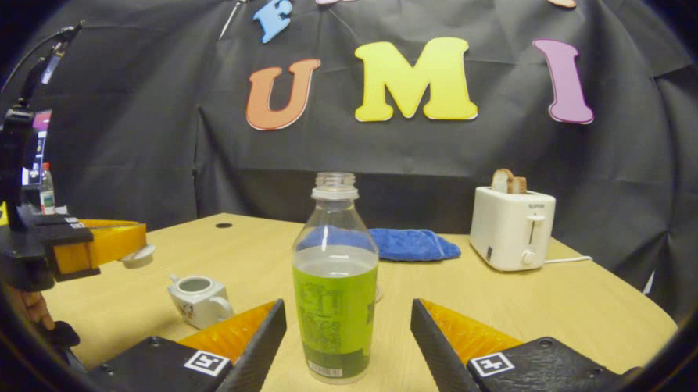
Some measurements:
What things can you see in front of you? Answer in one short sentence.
I can see a bottle with a green label, a white cup, a blue cloth, a white toaster with bread, gripper fingers and big colourful letters on a black backdrop.

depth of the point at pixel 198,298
0.217 metres

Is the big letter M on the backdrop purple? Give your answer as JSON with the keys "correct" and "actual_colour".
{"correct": false, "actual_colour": "yellow"}

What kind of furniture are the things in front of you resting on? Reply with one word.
Table

